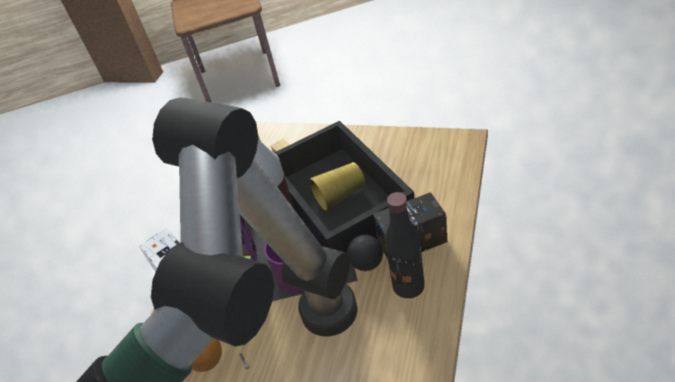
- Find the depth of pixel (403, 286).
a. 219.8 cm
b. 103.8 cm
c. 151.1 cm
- b
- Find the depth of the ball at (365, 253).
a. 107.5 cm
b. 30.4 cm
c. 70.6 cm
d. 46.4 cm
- a
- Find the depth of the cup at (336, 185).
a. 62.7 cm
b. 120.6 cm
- b
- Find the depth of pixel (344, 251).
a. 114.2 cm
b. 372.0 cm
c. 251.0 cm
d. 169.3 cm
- a
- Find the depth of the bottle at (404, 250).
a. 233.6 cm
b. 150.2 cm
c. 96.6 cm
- c
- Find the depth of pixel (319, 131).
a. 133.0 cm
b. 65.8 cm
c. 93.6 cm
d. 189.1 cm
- a
